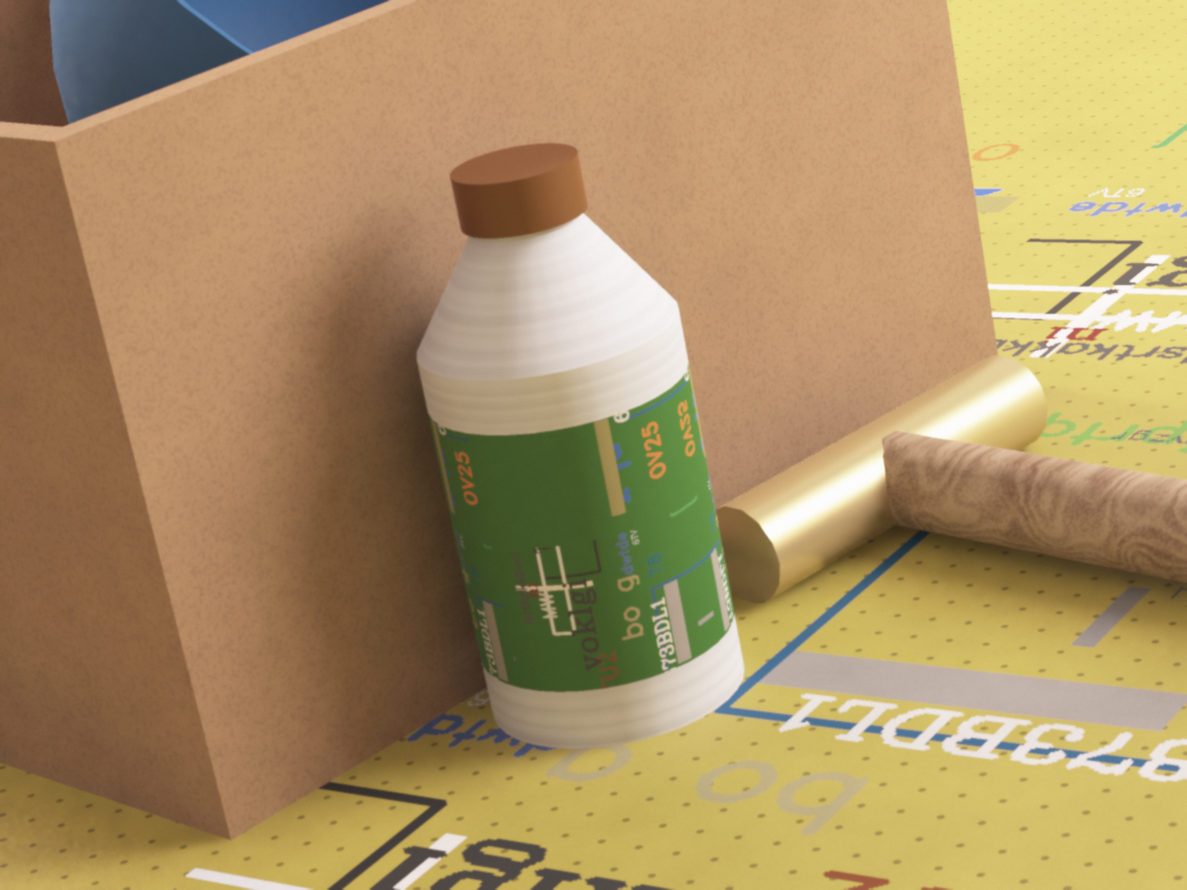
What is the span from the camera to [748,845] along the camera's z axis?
664mm

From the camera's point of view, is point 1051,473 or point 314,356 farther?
point 1051,473

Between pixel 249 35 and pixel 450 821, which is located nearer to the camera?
pixel 450 821

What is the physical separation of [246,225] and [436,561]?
0.103 metres

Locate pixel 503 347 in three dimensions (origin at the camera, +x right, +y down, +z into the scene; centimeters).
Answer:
(-2.0, -2.2, 69.3)

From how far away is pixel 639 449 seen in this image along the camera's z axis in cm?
70.1

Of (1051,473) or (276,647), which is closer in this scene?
(276,647)

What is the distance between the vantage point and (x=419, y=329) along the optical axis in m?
0.735

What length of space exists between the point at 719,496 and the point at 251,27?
22.4 centimetres

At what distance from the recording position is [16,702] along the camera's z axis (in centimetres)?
75.9

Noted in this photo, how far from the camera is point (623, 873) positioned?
0.662 meters

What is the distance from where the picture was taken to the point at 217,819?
2.338 ft

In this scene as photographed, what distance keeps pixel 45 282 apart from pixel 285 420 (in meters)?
0.066

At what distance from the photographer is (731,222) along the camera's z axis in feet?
2.654

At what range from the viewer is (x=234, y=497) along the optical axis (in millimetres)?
700

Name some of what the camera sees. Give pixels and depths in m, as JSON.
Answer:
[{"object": "hammer", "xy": [954, 490], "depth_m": 0.780}]

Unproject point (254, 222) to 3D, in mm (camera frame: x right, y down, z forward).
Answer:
(-77, -50, 695)

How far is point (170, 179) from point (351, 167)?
5.3cm
